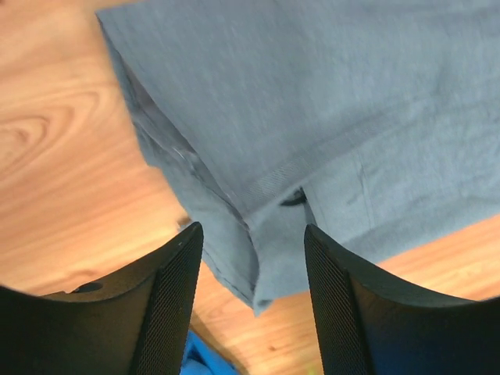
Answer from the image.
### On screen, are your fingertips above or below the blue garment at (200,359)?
The fingertips appear above the blue garment at (200,359) in the picture.

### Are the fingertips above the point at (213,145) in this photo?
No.

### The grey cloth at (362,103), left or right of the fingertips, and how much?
My estimate is 6.5 centimeters right.

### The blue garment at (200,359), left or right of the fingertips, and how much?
My estimate is 4.9 centimeters left.

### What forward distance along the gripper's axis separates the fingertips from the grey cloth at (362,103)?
Roughly 7.7 centimeters ahead of the tips.

